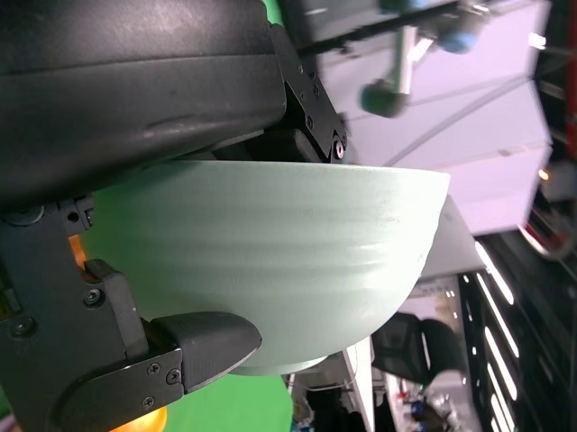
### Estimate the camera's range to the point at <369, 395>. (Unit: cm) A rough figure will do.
Approximately 138 centimeters

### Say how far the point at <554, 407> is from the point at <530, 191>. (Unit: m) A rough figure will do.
Approximately 3.89 meters

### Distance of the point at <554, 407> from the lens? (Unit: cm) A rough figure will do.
Approximately 427 centimeters

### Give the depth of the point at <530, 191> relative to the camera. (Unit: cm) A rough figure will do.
Approximately 194 centimeters

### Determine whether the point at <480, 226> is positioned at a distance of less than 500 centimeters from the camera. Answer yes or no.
Yes

